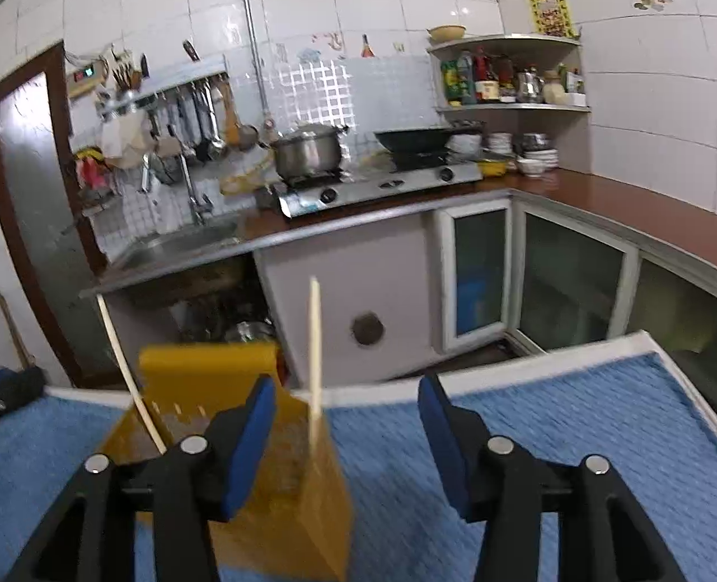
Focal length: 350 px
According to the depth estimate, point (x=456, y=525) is twenty-one centimetres from the camera.
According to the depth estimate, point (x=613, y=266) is seventy-six centimetres from the camera.
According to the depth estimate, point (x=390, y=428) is thirty-two centimetres from the camera.
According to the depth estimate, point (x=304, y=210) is one hundred one centimetres from the camera.
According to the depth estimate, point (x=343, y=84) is one hundred thirty-three centimetres from the camera.
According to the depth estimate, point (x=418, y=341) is one hundred thirty-five centimetres from the camera.
